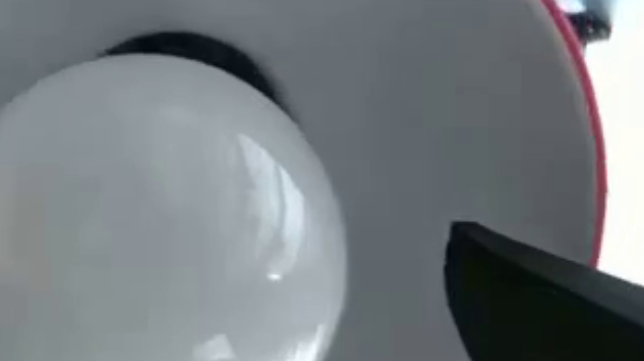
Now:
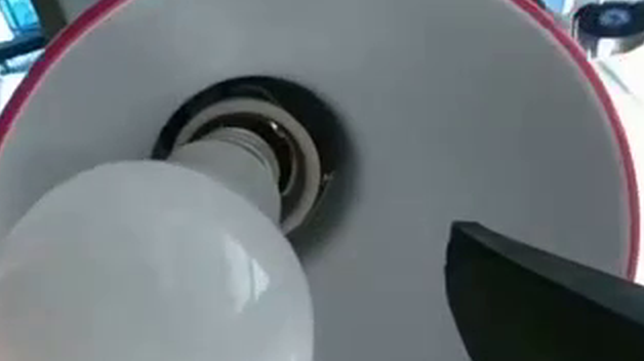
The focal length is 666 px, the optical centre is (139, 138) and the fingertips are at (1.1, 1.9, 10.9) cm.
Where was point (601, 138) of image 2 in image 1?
[575, 119]
